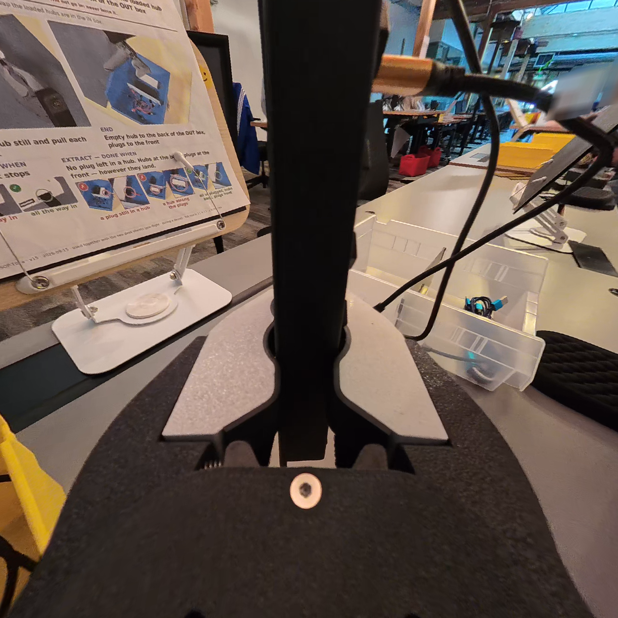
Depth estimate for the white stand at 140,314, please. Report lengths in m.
Around 0.392 m.
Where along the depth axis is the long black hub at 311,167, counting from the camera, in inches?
I'd estimate 2.3 in.
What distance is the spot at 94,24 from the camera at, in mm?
It's 251 mm away.
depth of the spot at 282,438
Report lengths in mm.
Roughly 104 mm.
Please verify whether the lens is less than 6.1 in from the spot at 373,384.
Yes
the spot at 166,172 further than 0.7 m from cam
No
